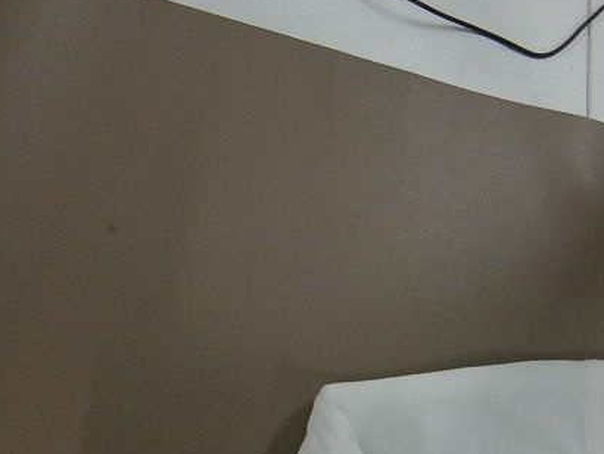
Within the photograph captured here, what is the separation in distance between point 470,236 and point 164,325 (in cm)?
14.5

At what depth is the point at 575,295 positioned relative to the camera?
1.044 ft

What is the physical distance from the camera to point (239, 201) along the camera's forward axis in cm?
29.5

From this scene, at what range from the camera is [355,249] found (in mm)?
300

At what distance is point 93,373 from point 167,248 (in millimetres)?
58

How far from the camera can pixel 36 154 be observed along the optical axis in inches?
11.06

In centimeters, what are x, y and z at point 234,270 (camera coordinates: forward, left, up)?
(28.2, 2.8, -1.8)

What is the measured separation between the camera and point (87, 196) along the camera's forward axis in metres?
0.28

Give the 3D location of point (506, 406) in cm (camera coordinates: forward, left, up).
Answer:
(28.7, -8.6, -7.6)

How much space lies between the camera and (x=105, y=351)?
25.7 cm

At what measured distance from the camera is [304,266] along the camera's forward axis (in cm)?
29.1

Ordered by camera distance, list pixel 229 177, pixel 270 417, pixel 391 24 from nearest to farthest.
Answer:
pixel 270 417 < pixel 229 177 < pixel 391 24

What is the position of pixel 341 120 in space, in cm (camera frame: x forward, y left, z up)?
(32.4, -1.8, 4.9)

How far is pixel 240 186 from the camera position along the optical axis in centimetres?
29.8

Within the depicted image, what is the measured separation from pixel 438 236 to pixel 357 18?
230mm

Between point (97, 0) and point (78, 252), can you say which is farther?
point (97, 0)

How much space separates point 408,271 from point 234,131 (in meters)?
0.10

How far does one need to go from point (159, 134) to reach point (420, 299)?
5.26 inches

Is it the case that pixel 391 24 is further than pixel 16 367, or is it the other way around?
pixel 391 24

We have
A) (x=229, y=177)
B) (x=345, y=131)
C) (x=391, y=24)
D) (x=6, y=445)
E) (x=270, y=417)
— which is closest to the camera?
(x=6, y=445)

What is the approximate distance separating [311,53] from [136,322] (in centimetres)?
15.5

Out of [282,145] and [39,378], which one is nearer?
[39,378]

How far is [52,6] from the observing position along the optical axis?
0.31 meters
